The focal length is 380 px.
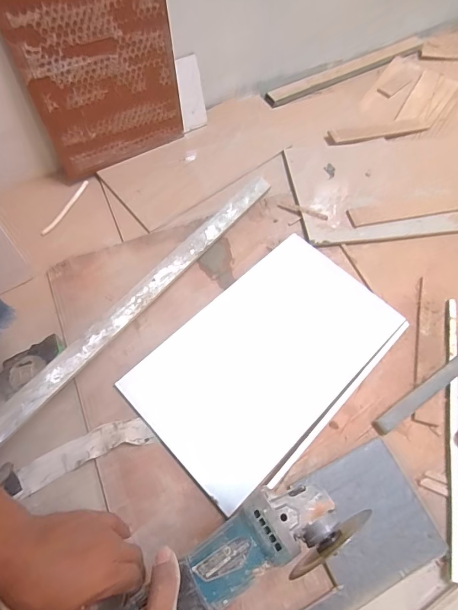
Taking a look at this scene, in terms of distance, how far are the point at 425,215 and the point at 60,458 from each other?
0.72 metres

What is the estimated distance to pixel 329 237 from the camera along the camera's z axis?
2.210 ft

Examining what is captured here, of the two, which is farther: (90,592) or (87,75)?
(87,75)

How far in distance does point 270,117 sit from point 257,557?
0.80 m

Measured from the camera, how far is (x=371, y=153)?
775mm

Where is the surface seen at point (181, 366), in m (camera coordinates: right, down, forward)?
(-0.073, 0.094, 0.580)

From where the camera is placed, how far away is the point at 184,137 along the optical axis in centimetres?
78.0

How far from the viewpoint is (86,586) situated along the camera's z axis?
317 mm

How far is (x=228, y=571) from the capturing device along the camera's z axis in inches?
13.48

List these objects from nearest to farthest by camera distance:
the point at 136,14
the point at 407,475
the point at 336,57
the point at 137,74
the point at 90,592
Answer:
the point at 90,592 → the point at 407,475 → the point at 136,14 → the point at 137,74 → the point at 336,57

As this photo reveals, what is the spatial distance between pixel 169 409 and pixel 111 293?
218mm

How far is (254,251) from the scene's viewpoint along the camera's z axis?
66.7cm

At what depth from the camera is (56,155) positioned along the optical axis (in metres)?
0.69

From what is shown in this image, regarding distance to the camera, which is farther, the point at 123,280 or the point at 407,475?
the point at 123,280

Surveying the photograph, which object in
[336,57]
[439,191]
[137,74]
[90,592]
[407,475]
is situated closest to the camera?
[90,592]

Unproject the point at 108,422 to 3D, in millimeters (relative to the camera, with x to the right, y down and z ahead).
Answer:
(-170, 166, 538)

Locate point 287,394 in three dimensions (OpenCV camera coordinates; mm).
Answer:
(87, 134, 568)

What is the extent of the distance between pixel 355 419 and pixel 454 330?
0.22 meters

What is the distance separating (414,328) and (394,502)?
258 mm

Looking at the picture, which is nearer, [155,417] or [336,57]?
[155,417]

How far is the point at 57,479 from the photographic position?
0.51 meters

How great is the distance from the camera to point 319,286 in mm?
632

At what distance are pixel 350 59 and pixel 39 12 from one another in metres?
0.72
